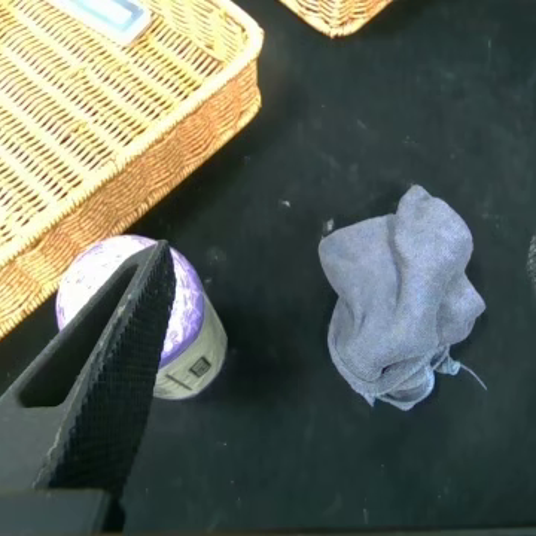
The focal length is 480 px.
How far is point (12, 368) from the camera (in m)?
0.296
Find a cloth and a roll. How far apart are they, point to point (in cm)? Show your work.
Cloth: at (404, 298), depth ≈ 26.9 cm
Roll: at (189, 355), depth ≈ 22.0 cm
Gap in the image plane ≈ 11.0 cm
Depth gap = 26.9 − 22.0 = 4.9 cm
Total distance = √(gap in the image plane² + depth gap²) = √(11.0² + 4.9²) = 12.0 cm
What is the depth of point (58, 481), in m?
0.064
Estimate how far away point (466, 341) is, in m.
0.323
